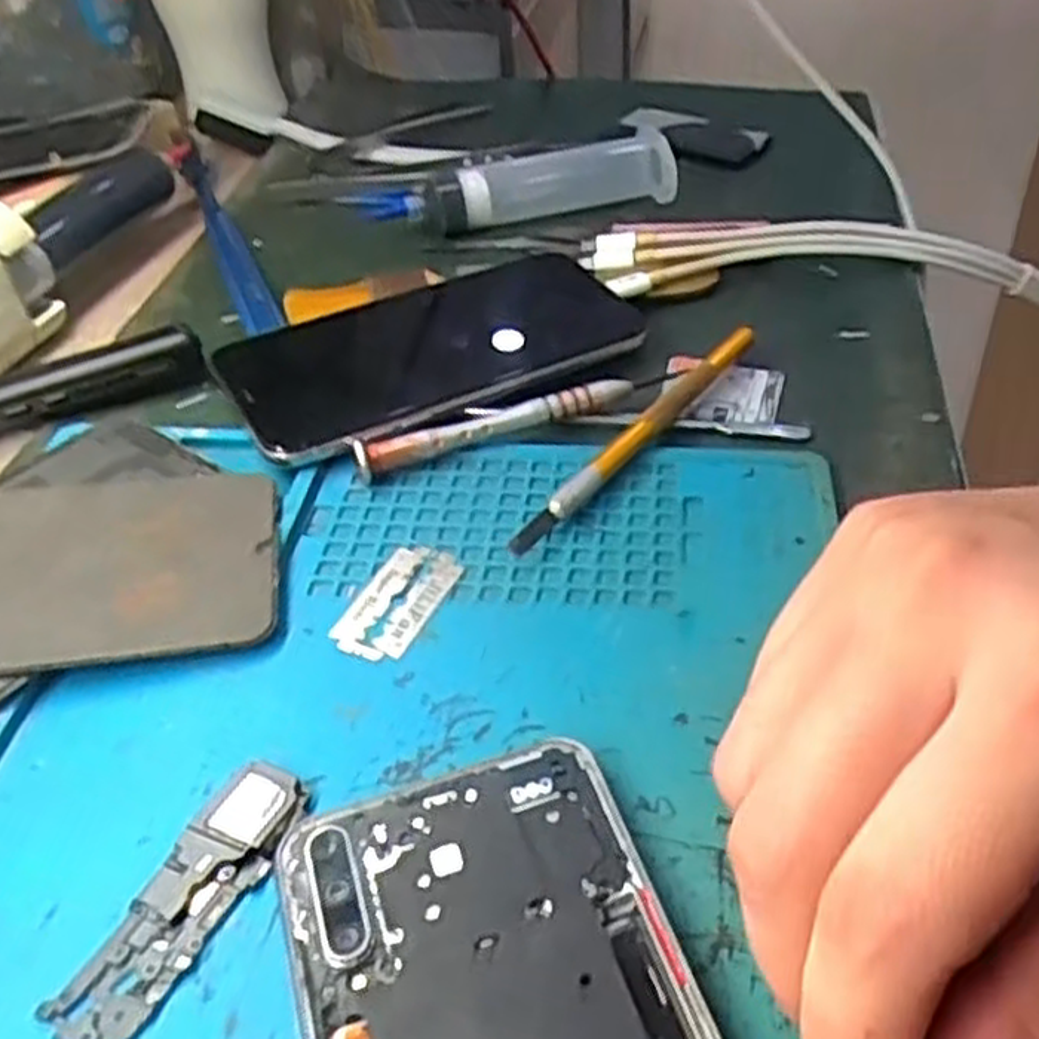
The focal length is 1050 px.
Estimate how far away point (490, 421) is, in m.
0.337
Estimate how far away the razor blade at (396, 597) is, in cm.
28.7
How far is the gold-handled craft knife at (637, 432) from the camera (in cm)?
33.6
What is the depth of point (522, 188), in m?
0.455
